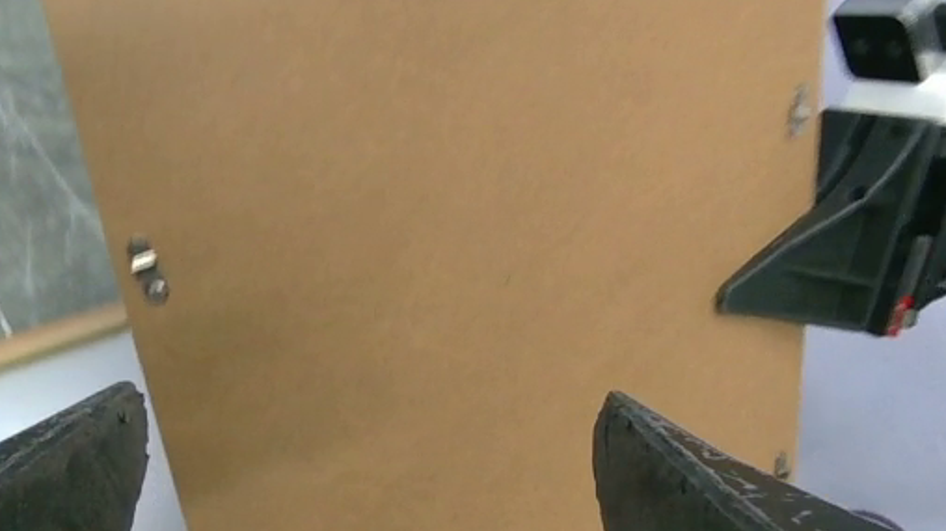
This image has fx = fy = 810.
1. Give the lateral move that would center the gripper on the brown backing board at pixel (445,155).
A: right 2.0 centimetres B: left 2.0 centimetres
A: right 2.0 centimetres
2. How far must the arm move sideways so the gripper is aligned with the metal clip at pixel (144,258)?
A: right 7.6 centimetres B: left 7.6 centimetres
B: left 7.6 centimetres
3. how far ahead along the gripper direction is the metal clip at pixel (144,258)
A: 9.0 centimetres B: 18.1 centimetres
A: 9.0 centimetres
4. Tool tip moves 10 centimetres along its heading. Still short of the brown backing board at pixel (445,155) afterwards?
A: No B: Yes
B: Yes
